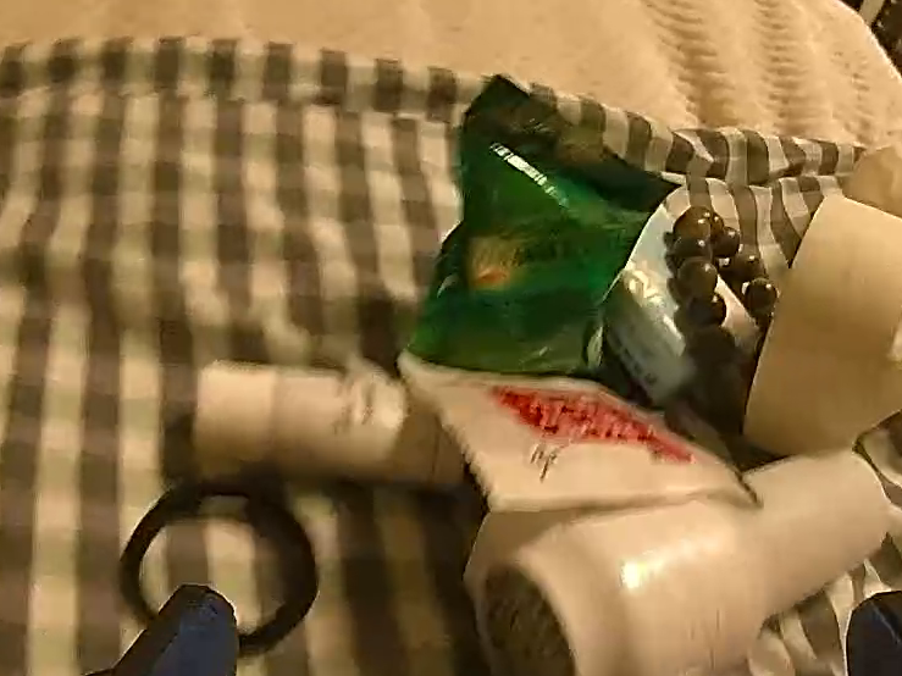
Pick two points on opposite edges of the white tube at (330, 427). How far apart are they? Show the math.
Real size: about 2.2 cm
Edges: (326, 477), (335, 371)
Size in the image = sqrt((335 - 326)^2 + (477 - 371)^2) = 106 px
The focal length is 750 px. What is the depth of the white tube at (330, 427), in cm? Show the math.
Depth = focal length * real size / size in the image = 750 * 2.2 / 106 = 15.6 cm
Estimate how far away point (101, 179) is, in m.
0.176
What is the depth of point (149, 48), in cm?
20.1
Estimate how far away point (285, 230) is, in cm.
18.9
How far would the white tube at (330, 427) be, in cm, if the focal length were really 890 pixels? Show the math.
Depth = focal length * real size / size in the image = 890 * 2.2 / 106 = 18.5 cm
